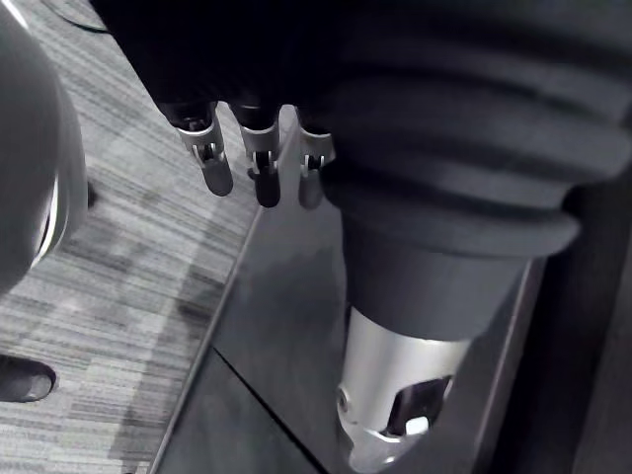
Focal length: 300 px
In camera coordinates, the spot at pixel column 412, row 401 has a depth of 80 mm.
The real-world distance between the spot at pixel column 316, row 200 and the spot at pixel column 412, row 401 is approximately 126 mm.
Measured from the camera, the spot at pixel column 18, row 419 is 460 mm away.
